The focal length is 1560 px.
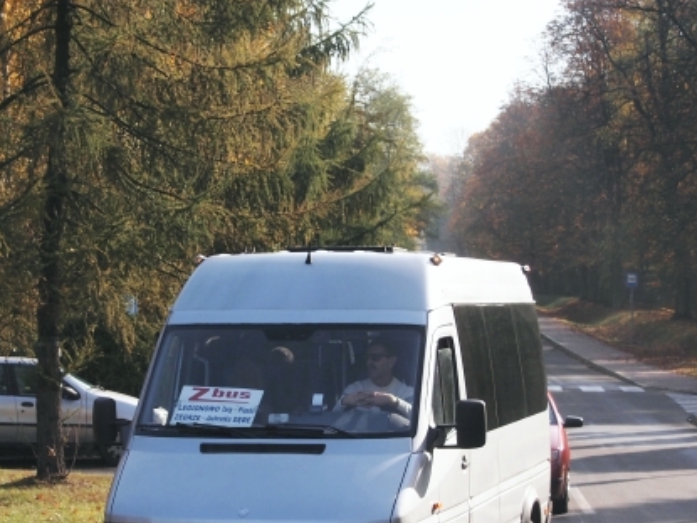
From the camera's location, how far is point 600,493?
22.0 meters

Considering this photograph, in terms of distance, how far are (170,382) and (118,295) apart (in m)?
9.00

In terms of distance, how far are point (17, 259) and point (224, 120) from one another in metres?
3.02

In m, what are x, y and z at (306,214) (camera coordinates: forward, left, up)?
(23.79, 0.64, 0.71)

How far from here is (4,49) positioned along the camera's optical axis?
18.6 metres

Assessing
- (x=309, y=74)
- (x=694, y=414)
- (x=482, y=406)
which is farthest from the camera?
(x=694, y=414)

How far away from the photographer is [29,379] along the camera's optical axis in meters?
24.5

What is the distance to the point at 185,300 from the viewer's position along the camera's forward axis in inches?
401

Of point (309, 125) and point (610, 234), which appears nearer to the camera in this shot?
point (309, 125)

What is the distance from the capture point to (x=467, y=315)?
1098 cm

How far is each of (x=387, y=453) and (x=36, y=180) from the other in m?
10.4

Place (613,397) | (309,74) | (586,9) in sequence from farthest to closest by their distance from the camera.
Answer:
(586,9) > (613,397) > (309,74)

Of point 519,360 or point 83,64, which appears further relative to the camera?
point 83,64

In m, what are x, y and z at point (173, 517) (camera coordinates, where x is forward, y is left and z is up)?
(8.70, 0.98, -1.44)

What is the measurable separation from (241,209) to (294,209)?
229 cm

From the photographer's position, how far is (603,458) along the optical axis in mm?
27907

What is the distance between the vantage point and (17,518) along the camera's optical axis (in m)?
15.9

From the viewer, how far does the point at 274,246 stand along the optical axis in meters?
21.6

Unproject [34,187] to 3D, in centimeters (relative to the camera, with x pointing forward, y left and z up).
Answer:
(1833, 370, 87)

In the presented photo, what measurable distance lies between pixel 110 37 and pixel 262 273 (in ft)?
29.0

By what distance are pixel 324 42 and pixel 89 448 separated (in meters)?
8.26

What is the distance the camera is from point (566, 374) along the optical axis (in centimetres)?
5603

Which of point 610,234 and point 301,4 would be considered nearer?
point 301,4
